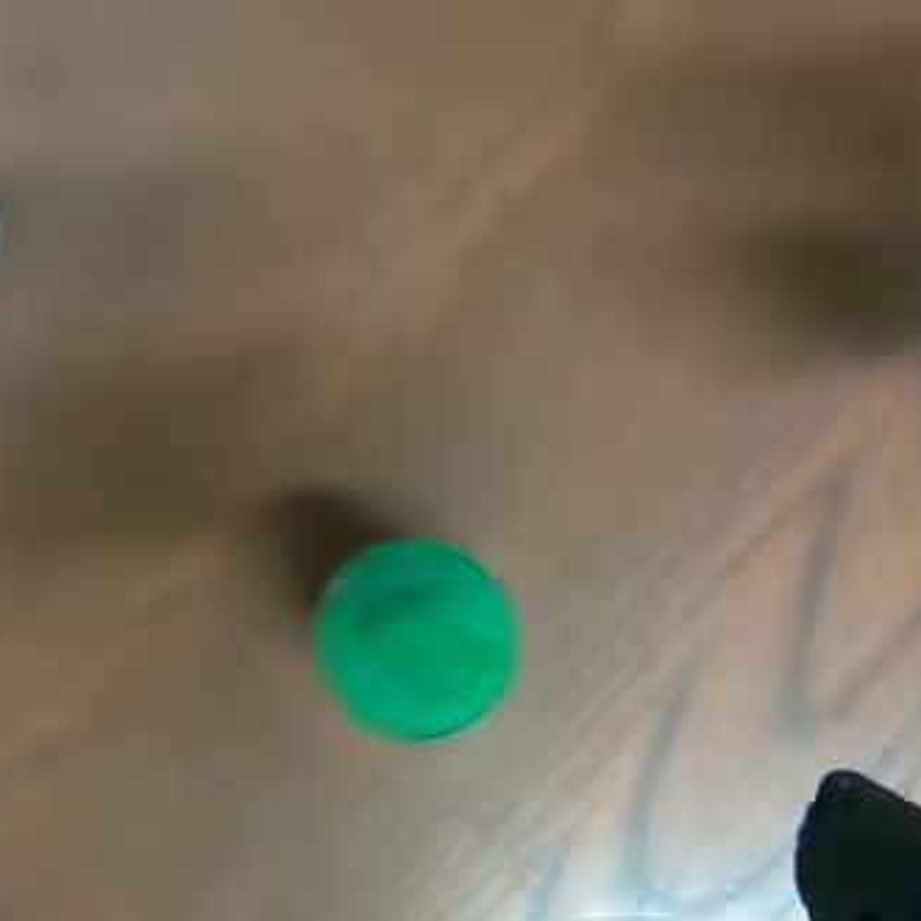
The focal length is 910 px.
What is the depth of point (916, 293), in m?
0.389
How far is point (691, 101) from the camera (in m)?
0.420
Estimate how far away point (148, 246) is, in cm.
43.1
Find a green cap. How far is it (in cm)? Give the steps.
Position in the image: (415, 638)
Opposite edges: (315, 639), (518, 639)
Apparent span = 518 - 315 = 203 px
Actual span: about 6.7 cm
Depth = focal length * actual span / apparent span = 910 * 6.7 / 203 = 30.0 cm
